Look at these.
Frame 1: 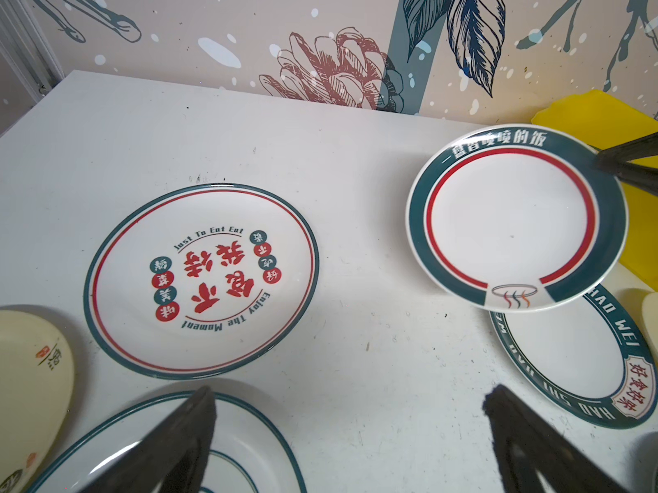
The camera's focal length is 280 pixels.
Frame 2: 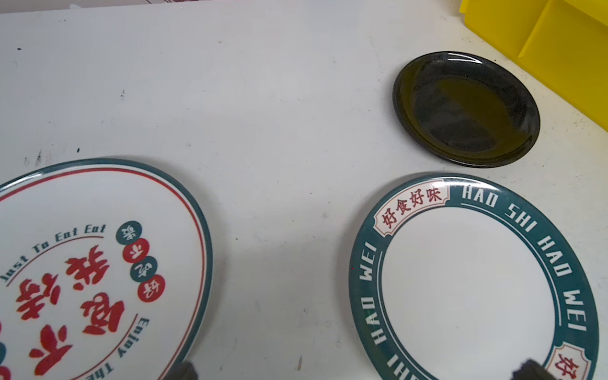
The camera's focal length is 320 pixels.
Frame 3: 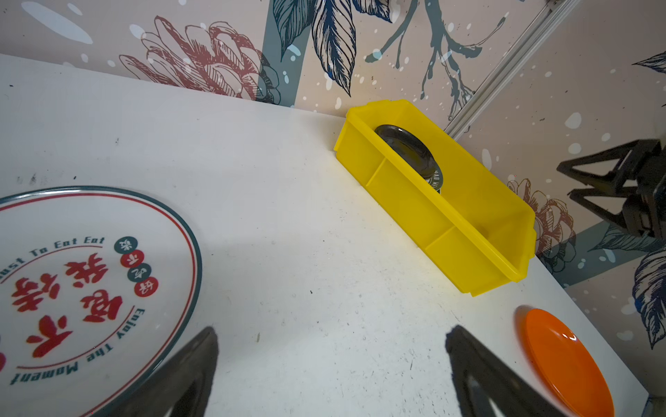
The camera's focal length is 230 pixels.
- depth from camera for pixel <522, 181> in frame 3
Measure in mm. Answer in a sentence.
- The camera is 646 millimeters from pixel <522, 181> in frame 3.
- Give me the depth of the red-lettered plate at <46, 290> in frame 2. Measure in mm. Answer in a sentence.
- The depth is 256 millimeters.
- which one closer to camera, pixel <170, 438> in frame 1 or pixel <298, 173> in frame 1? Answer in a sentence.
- Pixel <170, 438> in frame 1 is closer.
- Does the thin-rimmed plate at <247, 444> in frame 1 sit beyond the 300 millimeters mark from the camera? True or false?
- False
